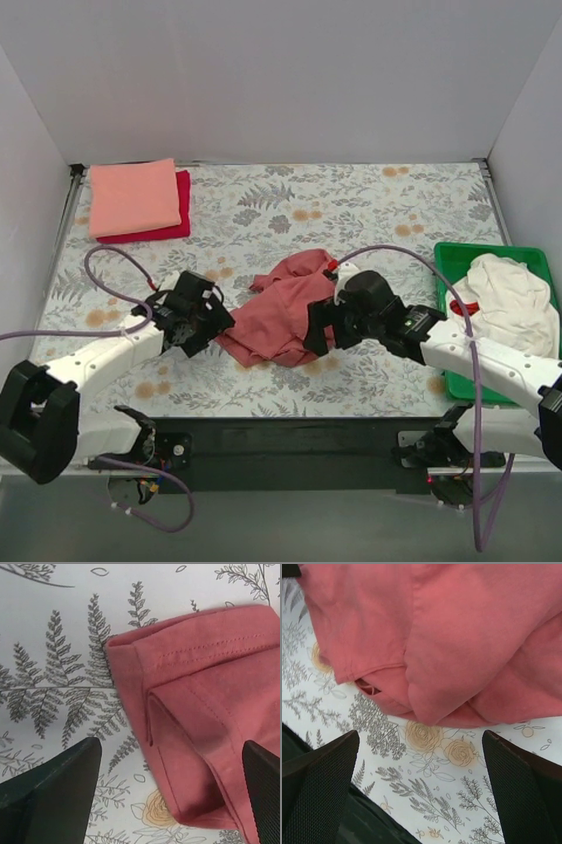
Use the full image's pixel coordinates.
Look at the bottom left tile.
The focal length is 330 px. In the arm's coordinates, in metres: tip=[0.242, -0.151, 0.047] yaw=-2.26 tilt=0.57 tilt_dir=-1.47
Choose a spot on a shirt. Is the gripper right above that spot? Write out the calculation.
Shirt: pixel (195, 745)
Where the gripper would land: (149, 721)
Offset right in the image ≈ 0.014 m
Offset up in the image ≈ -0.003 m
Image right, in the arm's axes = (cos(yaw), sin(yaw)) = (cos(-2.26), sin(-2.26)) = (-0.636, -0.772)
Image up, in the arm's axes = (-sin(yaw), cos(yaw)) = (0.772, -0.636)
Move = offset right × image right + offset up × image up = 0.014 × (-0.636, -0.772) + (-0.003) × (0.772, -0.636) = (-0.011, -0.009) m
Goal = tip + move = (0.242, -0.151) + (-0.011, -0.009) = (0.231, -0.160) m
Distance to move = √((-0.011)² + (-0.009)²) = 0.014 m
Lined up (within 0.02 m)? 0.014 < 0.02, so yes
